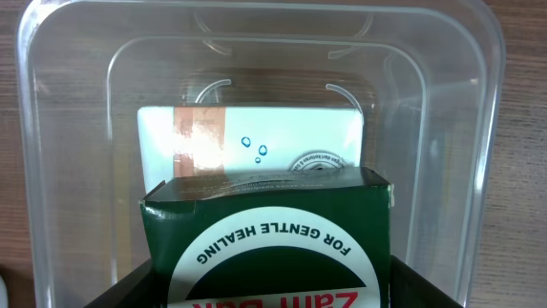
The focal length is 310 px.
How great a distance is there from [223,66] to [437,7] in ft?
0.406

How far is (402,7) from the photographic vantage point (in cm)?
16.8

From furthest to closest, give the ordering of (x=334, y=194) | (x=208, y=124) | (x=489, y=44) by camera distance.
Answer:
(x=489, y=44)
(x=208, y=124)
(x=334, y=194)

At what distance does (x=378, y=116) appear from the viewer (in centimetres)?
17.8

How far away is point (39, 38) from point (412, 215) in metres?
0.251

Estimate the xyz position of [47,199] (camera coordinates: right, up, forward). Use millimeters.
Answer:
(-149, -30, 207)

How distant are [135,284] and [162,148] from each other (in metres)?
0.048

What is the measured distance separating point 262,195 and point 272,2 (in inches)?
5.39

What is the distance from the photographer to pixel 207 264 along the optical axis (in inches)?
3.06

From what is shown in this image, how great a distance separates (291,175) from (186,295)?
0.139ft

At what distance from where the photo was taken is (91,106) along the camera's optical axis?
0.195m

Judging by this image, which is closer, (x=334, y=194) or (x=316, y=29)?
(x=334, y=194)

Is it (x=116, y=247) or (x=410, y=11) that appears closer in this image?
(x=410, y=11)

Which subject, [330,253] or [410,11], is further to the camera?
[410,11]

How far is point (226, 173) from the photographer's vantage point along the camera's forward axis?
0.102 meters

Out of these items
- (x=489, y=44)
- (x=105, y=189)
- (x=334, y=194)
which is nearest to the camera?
(x=334, y=194)

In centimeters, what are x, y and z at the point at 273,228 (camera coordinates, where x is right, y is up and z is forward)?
(0.0, -1.8, 7.7)

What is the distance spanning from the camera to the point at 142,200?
3.11 inches

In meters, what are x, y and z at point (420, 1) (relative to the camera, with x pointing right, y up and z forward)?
(0.081, 0.084, 0.166)

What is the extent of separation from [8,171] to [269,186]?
0.213 m

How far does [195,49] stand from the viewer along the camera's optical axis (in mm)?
183

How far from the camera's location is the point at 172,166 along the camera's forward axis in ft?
0.349

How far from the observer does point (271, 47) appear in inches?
7.00
